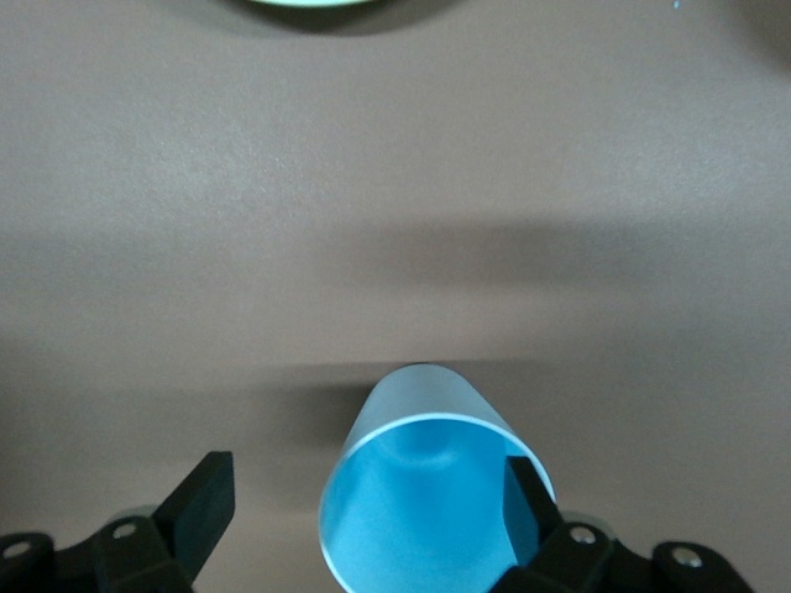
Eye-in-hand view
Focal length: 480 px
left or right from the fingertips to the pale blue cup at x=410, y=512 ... Right.
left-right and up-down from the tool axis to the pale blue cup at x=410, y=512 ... 1.5 centimeters to the right / 3.4 centimeters down.
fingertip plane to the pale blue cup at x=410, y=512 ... 4.3 centimeters.
